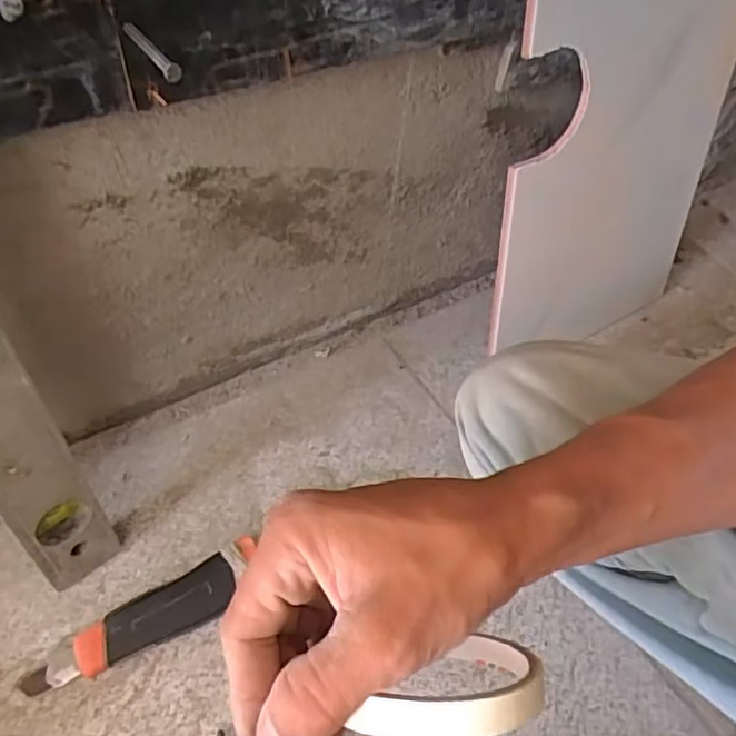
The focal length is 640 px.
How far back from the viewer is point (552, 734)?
16.06 inches

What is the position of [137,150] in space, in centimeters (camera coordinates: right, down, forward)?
(-12.7, -12.0, 35.5)

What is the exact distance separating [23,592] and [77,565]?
0.04 metres

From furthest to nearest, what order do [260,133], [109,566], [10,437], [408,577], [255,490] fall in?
1. [255,490]
2. [109,566]
3. [260,133]
4. [10,437]
5. [408,577]

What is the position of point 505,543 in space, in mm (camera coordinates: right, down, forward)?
(47, 60, 219)

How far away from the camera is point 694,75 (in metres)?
0.51

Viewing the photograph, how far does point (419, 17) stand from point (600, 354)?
9.07 inches

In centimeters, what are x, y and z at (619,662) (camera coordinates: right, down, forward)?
(17.3, 20.2, 44.1)

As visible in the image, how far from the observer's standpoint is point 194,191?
1.290 ft

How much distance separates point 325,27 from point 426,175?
0.578 feet

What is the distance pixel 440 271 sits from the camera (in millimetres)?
612

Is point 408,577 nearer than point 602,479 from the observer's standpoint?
Yes

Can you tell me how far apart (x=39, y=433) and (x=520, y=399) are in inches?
10.94

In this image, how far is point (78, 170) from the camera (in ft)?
1.13

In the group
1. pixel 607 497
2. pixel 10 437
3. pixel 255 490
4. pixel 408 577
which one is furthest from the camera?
pixel 255 490

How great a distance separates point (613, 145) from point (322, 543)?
0.45 m

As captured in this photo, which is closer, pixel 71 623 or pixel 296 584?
pixel 296 584

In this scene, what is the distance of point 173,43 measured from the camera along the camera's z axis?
30.8cm

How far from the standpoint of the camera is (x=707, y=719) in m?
0.42

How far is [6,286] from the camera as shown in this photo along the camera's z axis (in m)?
0.37

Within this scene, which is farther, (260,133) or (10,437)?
(260,133)

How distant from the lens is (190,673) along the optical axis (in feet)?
1.33

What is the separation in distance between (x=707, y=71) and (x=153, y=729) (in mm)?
621
